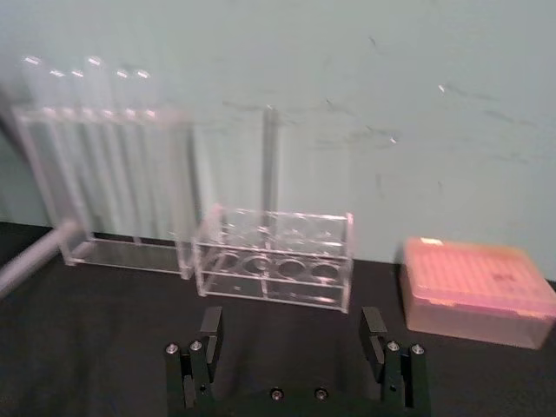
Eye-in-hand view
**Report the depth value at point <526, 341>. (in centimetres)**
The camera is 29.5cm from point <526, 341>.

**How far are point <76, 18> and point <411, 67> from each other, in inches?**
Roughly 13.3in.

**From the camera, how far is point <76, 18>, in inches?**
Looks like 13.7in.

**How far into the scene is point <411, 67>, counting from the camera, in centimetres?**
It's roughly 30.9cm from the lens.

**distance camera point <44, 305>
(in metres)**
I'd estimate 0.349m.

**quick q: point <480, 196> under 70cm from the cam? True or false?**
True

